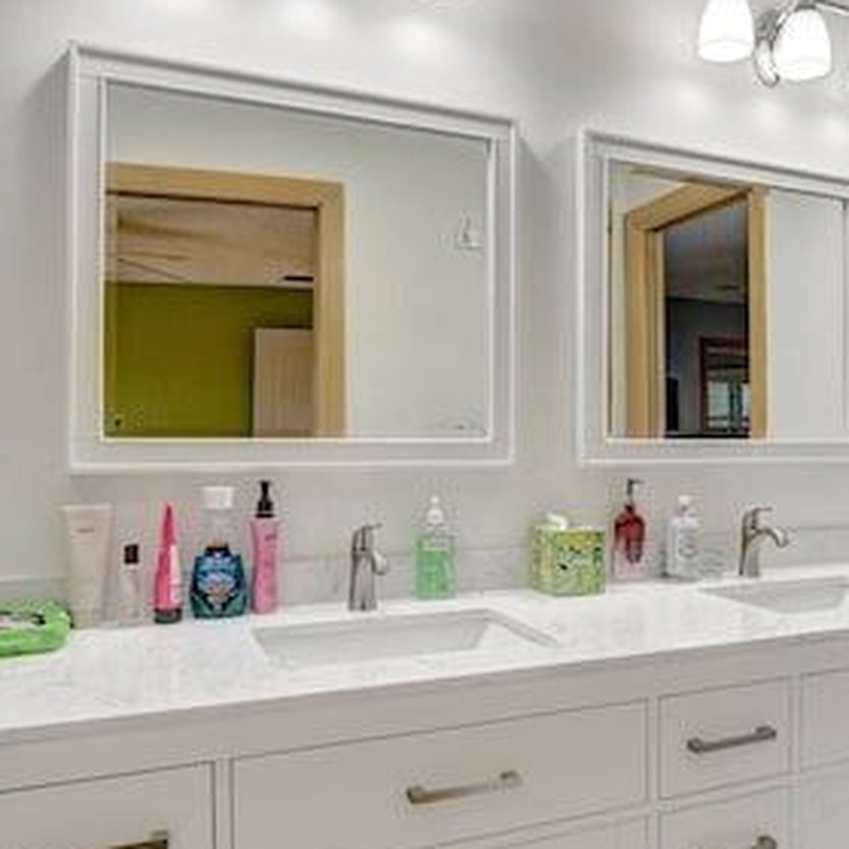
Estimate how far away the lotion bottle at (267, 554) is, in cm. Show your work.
Edges: (265, 478), (264, 614)
True size ≈ 23.5 cm
Size in pixels = √((265 − 264)² + (614 − 478)²) = 136 px
Focal length ≈ 930 px
Distance = focal length × true size / size in pixels = 930 × 23.5 / 136 = 160.7 cm
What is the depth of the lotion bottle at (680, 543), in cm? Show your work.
Edges: (682, 495), (682, 580)
True size ≈ 18.3 cm
Size in pixels = 580 − 495 = 85 px
Distance = focal length × true size / size in pixels = 930 × 18.3 / 85 = 200.2 cm
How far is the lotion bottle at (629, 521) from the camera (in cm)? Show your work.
Edges: (629, 476), (629, 578)
True size ≈ 21.6 cm
Size in pixels = 578 − 476 = 102 px
Distance = focal length × true size / size in pixels = 930 × 21.6 / 102 = 196.9 cm
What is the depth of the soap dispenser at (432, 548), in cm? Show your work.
Edges: (436, 496), (433, 600)
True size ≈ 19.6 cm
Size in pixels = √((436 − 433)² + (600 − 496)²) = 104 px
Distance = focal length × true size / size in pixels = 930 × 19.6 / 104 = 175.3 cm
